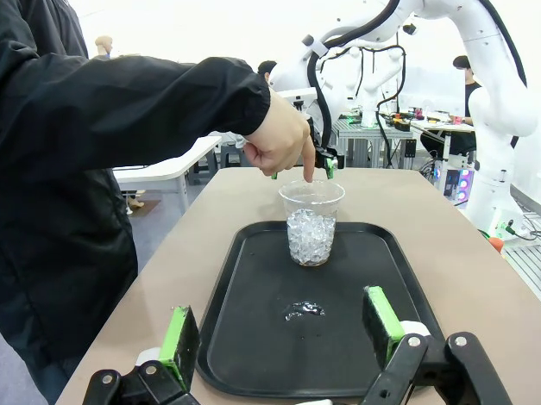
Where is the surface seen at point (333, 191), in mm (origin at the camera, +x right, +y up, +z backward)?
(91, 16, -446)

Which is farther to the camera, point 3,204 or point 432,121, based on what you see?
point 432,121

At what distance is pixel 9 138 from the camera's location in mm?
220

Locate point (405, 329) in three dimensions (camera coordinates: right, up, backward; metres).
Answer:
(0.050, -0.047, -0.103)

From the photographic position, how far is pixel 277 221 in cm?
56.1

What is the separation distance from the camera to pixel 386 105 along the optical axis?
2.711 meters

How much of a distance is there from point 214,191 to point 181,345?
64.9 centimetres

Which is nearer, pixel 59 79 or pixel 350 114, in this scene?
pixel 59 79

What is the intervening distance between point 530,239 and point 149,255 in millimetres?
2169

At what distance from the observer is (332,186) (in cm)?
45.3

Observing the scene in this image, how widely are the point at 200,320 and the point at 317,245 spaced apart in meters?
0.182

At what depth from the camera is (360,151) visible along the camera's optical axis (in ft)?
8.804

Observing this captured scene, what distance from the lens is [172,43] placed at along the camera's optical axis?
3514 millimetres

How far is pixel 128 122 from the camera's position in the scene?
0.821ft

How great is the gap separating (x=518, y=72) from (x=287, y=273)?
683 millimetres

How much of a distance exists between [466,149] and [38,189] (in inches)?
118.79

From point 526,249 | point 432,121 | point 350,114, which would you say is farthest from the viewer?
point 350,114

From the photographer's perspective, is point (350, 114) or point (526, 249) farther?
point (350, 114)

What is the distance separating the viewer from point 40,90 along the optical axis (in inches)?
8.64

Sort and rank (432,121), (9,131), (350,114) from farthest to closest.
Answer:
(350,114), (432,121), (9,131)

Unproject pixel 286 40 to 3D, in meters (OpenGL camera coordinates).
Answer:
(0.184, 1.932, -3.370)

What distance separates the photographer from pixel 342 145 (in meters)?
2.378

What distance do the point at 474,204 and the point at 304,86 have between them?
0.556 m
